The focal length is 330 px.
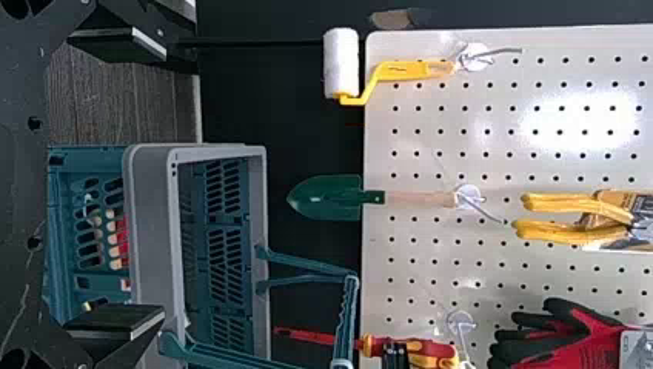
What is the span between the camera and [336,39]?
15.69 inches

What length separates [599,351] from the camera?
378 millimetres

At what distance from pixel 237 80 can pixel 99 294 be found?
36.8 cm

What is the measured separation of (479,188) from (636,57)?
0.765 feet

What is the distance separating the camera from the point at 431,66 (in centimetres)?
41.2

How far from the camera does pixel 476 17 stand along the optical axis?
1.509 feet

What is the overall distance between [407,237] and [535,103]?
0.23 metres

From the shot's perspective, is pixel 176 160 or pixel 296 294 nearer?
pixel 176 160

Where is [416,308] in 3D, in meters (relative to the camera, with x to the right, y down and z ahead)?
(0.124, 0.174, 0.461)

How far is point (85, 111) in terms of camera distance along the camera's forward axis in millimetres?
320

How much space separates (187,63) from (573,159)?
54.0 centimetres

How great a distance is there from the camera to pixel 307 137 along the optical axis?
0.50m

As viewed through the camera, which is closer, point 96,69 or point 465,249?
point 96,69

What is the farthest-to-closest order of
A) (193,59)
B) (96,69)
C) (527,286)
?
(193,59) → (527,286) → (96,69)

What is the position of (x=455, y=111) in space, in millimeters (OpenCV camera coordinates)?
(164, -92, 425)

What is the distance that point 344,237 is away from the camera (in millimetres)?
508

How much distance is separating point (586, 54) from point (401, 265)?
0.35 meters

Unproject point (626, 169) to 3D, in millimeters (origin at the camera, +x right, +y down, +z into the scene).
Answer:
(368, -17, 406)

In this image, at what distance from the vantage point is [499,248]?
0.44 metres

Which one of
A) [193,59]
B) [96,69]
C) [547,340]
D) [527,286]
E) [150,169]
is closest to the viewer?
[150,169]

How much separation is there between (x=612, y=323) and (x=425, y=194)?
0.832ft

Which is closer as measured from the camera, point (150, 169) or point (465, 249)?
point (150, 169)

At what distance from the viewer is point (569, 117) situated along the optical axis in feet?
1.34
